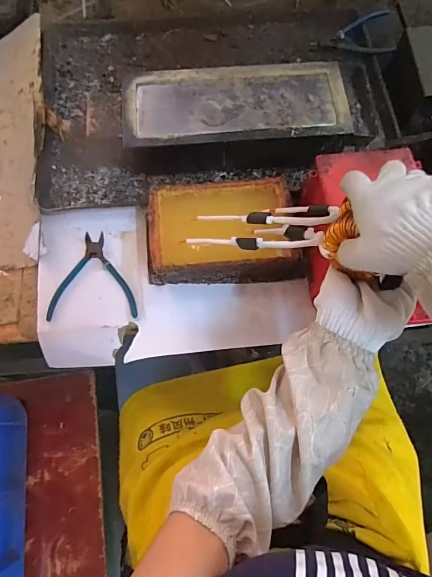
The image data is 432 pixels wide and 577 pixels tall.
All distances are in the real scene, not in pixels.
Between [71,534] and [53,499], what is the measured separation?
0.187 ft

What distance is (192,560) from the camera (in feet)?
0.936

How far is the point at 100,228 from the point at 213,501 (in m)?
0.425

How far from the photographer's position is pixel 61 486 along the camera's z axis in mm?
594

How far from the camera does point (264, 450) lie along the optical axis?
341 mm

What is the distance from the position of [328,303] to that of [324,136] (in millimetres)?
313

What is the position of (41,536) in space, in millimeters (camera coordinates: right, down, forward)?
(-260, 369, 573)

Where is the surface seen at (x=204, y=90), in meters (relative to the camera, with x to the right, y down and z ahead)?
(-0.017, -0.305, 0.594)

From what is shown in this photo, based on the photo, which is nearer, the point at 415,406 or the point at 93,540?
the point at 93,540

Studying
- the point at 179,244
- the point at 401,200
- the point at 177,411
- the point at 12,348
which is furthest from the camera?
the point at 12,348

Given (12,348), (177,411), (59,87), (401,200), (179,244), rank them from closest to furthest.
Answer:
(401,200) < (179,244) < (177,411) < (59,87) < (12,348)

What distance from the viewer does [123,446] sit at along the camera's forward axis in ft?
1.930

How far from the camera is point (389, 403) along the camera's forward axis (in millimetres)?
596

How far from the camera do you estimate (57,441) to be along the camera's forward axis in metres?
0.615

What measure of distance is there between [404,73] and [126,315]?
2.080 ft

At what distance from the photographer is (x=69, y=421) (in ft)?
2.056

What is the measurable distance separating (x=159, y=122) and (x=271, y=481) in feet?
1.632

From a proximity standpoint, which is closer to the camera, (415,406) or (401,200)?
(401,200)

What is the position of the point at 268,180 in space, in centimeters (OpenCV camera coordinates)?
(7.6, -15.7, 56.2)

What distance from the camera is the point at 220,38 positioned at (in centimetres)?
73.4

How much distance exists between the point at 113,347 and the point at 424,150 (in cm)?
61.9

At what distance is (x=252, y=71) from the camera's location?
61.5 centimetres
